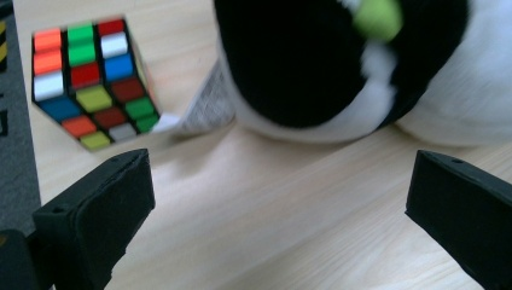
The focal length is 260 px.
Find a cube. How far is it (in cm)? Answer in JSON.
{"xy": [91, 82], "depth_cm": 14.3}
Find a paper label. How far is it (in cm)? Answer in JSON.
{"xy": [205, 109], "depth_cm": 17.3}
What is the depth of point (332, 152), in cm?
19.0
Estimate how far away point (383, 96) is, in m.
0.127
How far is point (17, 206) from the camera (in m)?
0.775
